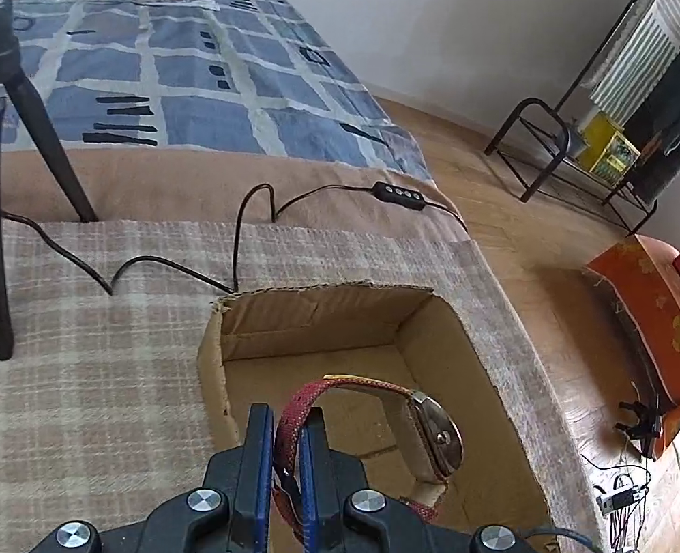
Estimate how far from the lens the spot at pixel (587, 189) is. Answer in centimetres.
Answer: Depth: 237.3 centimetres.
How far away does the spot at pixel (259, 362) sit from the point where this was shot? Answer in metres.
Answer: About 0.262 metres from the camera.
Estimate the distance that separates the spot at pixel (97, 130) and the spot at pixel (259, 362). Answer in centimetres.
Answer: 31.2 centimetres
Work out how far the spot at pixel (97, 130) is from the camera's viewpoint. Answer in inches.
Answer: I'd estimate 14.6 inches.
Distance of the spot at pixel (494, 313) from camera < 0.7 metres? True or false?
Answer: true
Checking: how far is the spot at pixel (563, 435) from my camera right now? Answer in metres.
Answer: Roughly 0.340 metres from the viewpoint.
